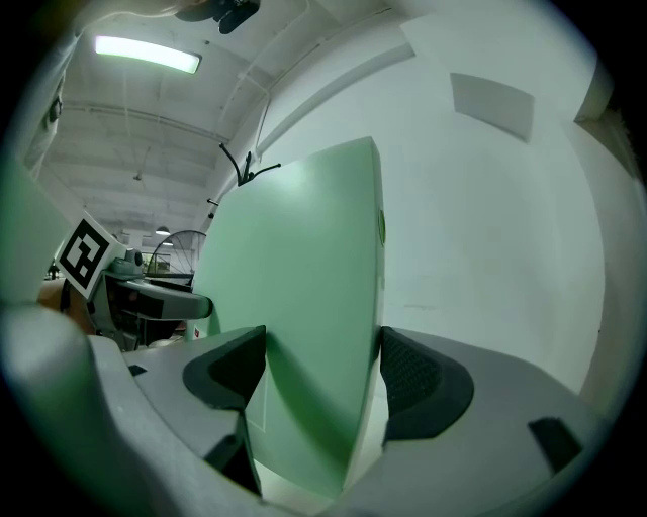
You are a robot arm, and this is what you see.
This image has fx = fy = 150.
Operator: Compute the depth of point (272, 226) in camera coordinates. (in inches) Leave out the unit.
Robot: 4.7
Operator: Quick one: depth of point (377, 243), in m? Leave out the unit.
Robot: 0.087
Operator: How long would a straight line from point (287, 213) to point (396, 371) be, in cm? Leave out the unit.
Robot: 12.5
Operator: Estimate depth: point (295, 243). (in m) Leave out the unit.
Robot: 0.107
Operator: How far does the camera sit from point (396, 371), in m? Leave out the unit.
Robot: 0.061
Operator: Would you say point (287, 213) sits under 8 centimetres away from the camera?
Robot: No.
